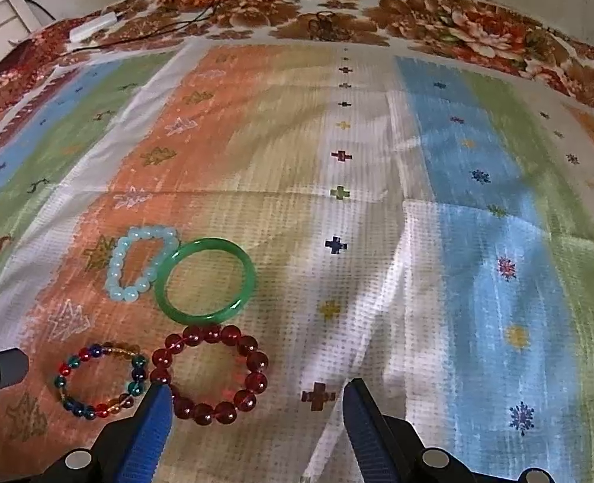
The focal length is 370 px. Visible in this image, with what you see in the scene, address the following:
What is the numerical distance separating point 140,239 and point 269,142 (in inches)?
6.39

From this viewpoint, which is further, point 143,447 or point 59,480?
point 143,447

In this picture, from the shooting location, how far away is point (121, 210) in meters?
0.306

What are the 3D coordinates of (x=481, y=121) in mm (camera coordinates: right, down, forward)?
(238, -163, 413)

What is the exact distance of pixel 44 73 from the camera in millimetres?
624

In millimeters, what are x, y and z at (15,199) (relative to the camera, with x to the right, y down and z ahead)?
(-322, -64, 330)

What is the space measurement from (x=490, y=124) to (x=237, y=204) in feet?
1.135

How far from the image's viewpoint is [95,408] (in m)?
0.185

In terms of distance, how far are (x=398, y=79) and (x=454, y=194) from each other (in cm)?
25.9

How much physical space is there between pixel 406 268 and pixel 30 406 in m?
0.285

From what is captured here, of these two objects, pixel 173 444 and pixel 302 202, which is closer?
pixel 173 444

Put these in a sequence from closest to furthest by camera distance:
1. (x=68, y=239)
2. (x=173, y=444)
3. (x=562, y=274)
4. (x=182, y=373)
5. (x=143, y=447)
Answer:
(x=143, y=447)
(x=173, y=444)
(x=182, y=373)
(x=562, y=274)
(x=68, y=239)

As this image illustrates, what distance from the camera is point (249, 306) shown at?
0.237m

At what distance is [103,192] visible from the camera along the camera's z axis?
12.83 inches

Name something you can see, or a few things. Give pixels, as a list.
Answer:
- multicoloured bracelet (87, 410)
- red bracelet (206, 412)

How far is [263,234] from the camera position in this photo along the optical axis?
0.279m

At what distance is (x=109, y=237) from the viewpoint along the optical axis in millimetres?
284

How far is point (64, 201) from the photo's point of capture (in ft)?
1.046
